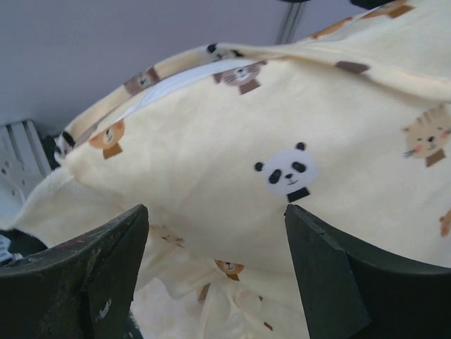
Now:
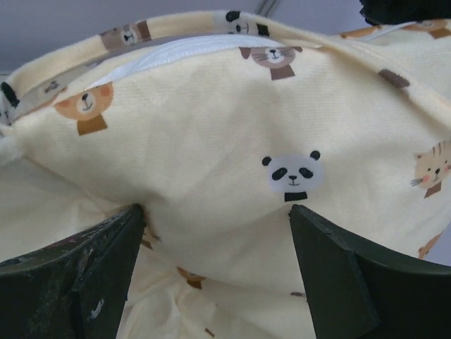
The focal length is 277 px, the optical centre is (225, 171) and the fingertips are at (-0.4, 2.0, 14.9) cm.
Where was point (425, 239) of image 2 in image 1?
[444, 208]
